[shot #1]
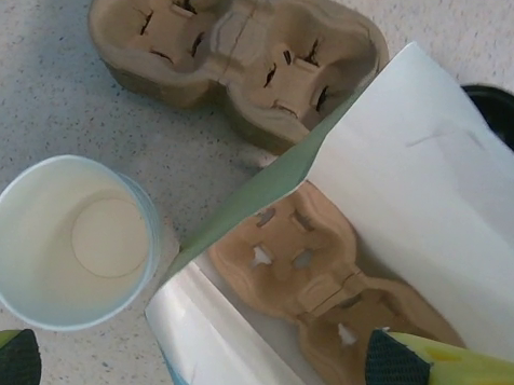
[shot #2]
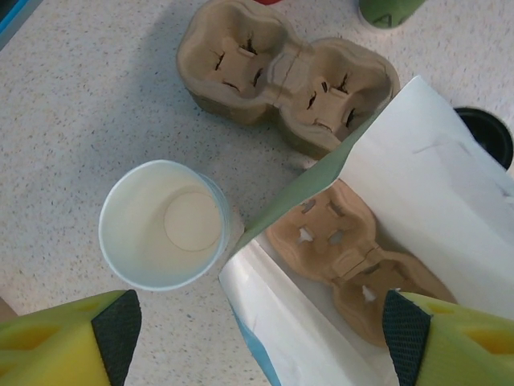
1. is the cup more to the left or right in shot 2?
left
